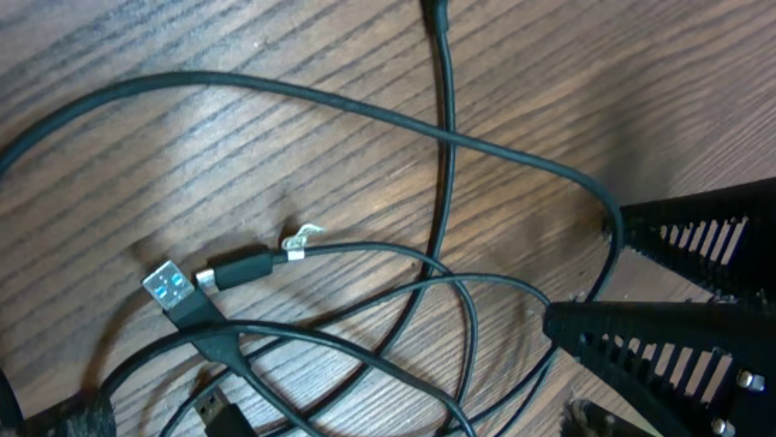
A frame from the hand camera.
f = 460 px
- Which side of the image is free of the black USB plug at (222, 422), right or left? Return JSON.
- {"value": "right"}
- Where would you grab the blue-tongued USB plug at (170, 290), its left or right side, to pull it in toward the middle of the image? Return JSON.
- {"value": "right"}
